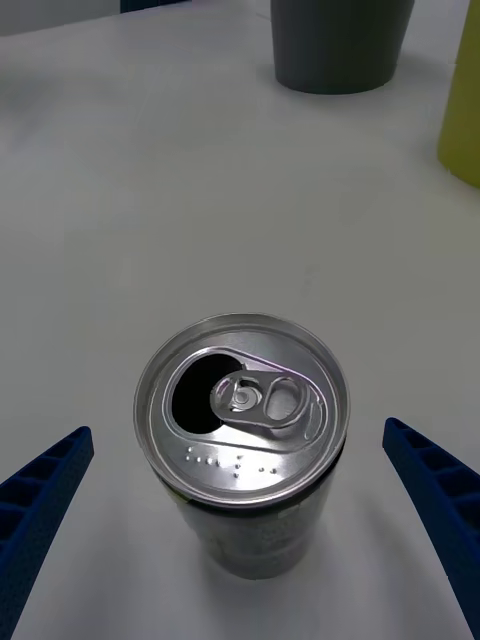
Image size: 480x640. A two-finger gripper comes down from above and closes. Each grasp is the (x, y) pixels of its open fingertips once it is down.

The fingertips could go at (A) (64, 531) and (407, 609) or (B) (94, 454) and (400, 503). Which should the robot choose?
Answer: B

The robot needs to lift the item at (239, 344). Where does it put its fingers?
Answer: [[118, 456], [371, 427]]

